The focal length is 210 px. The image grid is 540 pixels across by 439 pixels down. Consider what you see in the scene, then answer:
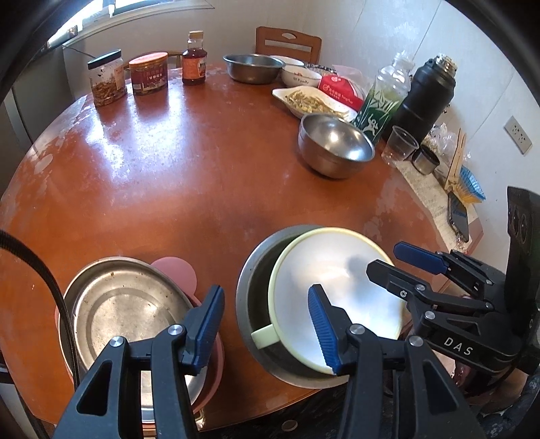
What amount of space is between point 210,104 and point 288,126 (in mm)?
170

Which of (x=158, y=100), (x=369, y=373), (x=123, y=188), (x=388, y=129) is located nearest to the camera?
(x=369, y=373)

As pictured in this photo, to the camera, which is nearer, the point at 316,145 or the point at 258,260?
the point at 258,260

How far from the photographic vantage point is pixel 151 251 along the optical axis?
0.194 meters

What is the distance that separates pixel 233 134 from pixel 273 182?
4.73 inches

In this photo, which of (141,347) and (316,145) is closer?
(141,347)

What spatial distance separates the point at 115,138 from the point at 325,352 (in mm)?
415

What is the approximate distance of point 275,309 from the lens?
0.412 feet

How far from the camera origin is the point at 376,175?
33.2 centimetres

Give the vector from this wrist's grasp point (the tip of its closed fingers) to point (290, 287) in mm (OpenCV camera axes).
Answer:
(16, 2, 13)

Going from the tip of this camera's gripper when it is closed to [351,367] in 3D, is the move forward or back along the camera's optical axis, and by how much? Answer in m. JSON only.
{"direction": "back", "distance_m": 0.069}

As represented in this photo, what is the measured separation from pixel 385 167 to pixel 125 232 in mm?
455

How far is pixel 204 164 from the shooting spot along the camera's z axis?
0.868 ft

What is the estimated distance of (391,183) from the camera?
13.16 inches

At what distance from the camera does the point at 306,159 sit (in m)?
0.273

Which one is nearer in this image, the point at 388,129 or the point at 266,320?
the point at 266,320

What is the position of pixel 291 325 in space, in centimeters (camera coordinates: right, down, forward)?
(1.5, 5.9, 12.7)

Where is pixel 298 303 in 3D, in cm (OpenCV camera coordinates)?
(2.2, 4.9, 14.3)

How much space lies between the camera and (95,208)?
0.199 m

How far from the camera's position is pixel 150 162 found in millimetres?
250

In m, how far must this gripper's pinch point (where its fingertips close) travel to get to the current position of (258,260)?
0.040

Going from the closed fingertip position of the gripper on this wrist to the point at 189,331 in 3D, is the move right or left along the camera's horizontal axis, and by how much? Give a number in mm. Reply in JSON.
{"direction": "left", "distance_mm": 33}

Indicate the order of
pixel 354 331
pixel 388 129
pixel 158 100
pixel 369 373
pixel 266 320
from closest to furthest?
pixel 369 373 → pixel 354 331 → pixel 266 320 → pixel 158 100 → pixel 388 129

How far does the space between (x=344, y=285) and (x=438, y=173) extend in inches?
21.67

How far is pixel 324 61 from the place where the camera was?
89.7 cm

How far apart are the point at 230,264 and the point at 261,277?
0.053 metres

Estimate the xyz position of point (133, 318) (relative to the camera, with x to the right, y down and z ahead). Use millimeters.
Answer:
(-113, 69, 136)
